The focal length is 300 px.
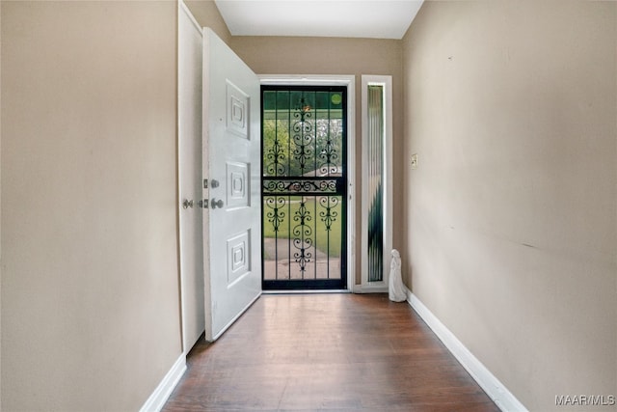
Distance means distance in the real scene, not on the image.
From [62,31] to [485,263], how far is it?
1932 millimetres

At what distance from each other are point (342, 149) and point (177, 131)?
169cm

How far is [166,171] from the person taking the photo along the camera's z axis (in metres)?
1.51

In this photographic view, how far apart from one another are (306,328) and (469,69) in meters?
1.93

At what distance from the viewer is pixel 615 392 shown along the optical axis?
0.91m

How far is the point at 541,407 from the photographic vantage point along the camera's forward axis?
46.3 inches

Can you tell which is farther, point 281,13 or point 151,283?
point 281,13

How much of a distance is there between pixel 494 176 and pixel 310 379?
1.39 m

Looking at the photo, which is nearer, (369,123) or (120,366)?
(120,366)

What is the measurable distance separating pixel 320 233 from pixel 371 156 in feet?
2.97

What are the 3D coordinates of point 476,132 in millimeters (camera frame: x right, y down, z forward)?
(900, -392, 1599)

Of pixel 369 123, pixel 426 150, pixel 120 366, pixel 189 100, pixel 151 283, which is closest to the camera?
pixel 120 366

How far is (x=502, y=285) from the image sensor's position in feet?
4.58

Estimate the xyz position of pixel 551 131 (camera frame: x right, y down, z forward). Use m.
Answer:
(0.91, -0.28, 1.11)

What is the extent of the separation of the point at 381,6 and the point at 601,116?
1.89m

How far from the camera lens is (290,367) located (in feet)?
5.52

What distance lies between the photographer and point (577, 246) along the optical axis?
1015 mm

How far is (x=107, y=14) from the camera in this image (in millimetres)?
1058

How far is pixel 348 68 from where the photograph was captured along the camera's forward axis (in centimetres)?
278

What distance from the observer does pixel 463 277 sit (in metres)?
1.76

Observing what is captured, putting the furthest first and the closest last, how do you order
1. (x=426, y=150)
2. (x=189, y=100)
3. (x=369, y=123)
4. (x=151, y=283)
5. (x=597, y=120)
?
(x=369, y=123), (x=426, y=150), (x=189, y=100), (x=151, y=283), (x=597, y=120)

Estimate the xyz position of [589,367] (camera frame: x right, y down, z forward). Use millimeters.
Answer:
(929, 532, 987)

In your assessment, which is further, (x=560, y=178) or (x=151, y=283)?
(x=151, y=283)
